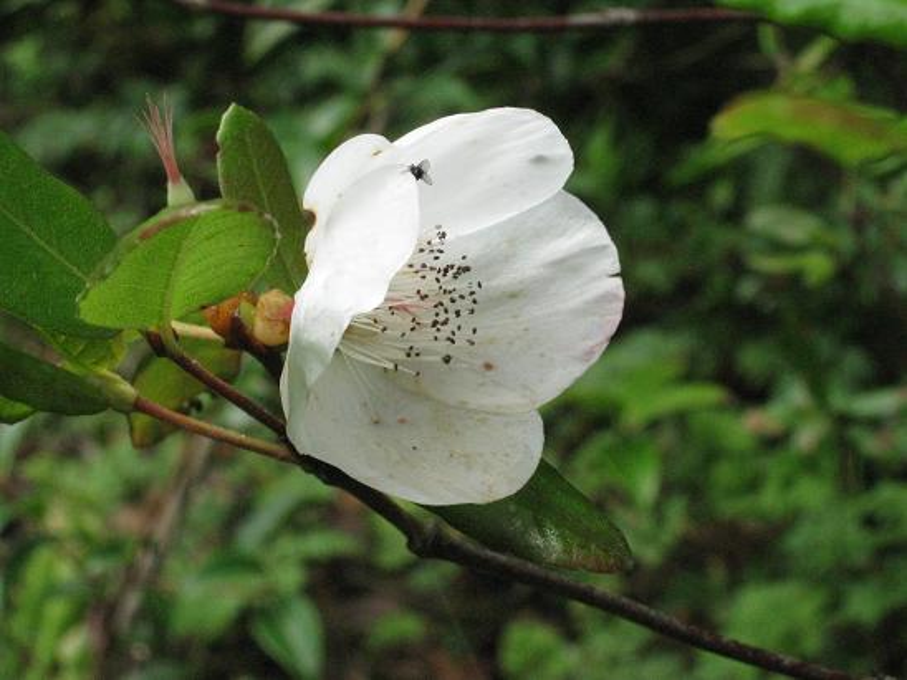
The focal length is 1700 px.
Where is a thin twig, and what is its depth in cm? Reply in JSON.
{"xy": [214, 430], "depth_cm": 21.6}
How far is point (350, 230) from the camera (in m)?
0.204
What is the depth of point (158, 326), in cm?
20.9
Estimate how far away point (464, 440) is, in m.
0.220
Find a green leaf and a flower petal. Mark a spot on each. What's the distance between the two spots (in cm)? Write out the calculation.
Green leaf: at (545, 525), depth ≈ 21.8 cm
Flower petal: at (414, 440), depth ≈ 21.8 cm
Gap in the image plane ≈ 2.0 cm
Depth gap = 21.8 - 21.8 = 0.0 cm
Distance = √(gap in the image plane² + depth gap²) = √(2.0² + 0.0²) = 2.0 cm
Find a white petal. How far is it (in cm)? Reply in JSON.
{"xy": [348, 272], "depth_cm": 19.8}
